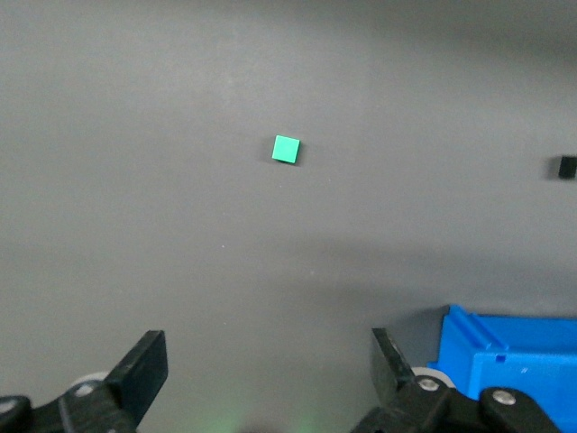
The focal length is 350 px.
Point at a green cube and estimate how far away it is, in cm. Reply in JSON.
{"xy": [286, 149], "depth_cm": 53.1}
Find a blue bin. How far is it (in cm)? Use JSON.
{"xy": [505, 347], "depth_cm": 47.3}
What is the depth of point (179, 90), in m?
0.55
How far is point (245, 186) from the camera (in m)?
0.58
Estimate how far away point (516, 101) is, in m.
0.53
